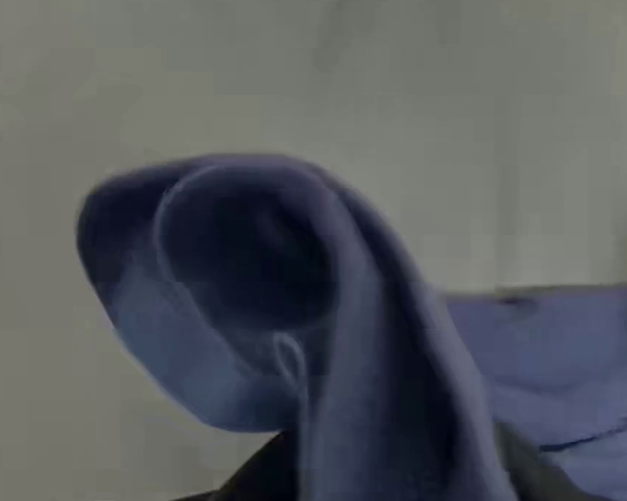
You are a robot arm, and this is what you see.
From the lens, point (37, 272) is about 7.6 in away.
Measured from the camera, point (85, 429) is 6.8 in away.
Of point (481, 45) and point (362, 144), the one with the larger depth is point (481, 45).
Taking depth into account, point (436, 203) and point (481, 45) are 7.4 in apart.
Point (126, 353) sits 7.5 in from the camera.
The camera depth at point (436, 203) is 10.3 in.
The distance of point (37, 272) from point (428, 274) is about 8.7 in.
